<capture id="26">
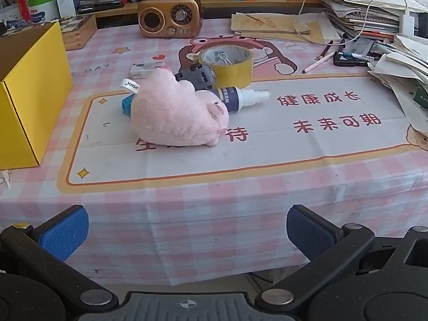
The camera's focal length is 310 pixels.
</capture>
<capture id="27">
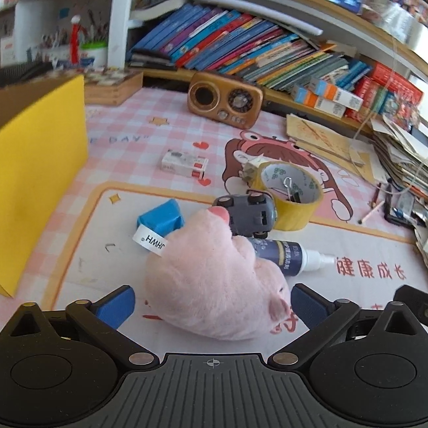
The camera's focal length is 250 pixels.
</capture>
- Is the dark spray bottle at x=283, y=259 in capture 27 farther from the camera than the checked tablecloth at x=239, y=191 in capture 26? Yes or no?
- No
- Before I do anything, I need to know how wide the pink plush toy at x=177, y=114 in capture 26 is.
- 7.3 centimeters
